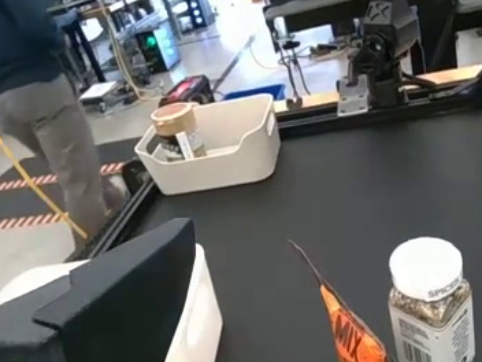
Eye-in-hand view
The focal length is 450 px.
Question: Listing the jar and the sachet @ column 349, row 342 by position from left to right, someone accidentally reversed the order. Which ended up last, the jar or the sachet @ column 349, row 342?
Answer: the sachet

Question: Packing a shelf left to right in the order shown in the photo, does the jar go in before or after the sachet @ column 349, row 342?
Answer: after

